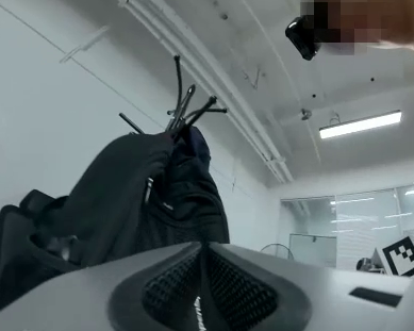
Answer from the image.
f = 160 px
Point (282, 183) vs point (61, 101): is the first one nearer the camera? no
Point (219, 25) and point (122, 120): which of them is farther from the lens? Reply in plain English. Farther: point (219, 25)
How much distance separates the camera from point (291, 55)? Reply in plain English. 1.97 metres or so.
